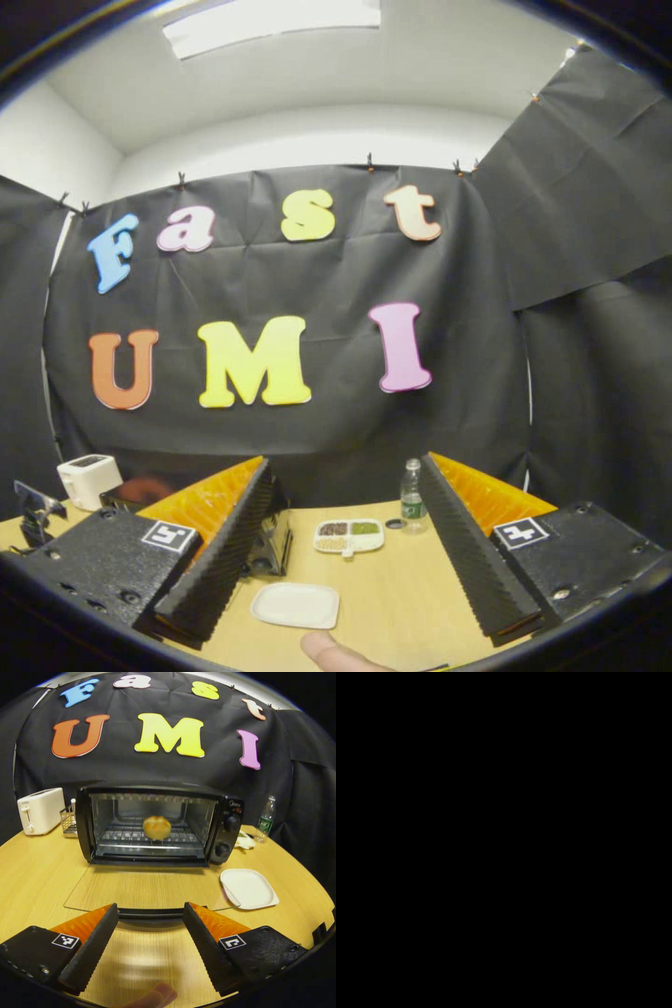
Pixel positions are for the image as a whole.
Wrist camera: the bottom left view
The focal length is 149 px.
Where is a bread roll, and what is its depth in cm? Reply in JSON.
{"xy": [157, 826], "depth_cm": 33.1}
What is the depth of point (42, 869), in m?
0.28
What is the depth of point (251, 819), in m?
0.71
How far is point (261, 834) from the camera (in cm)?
47.1
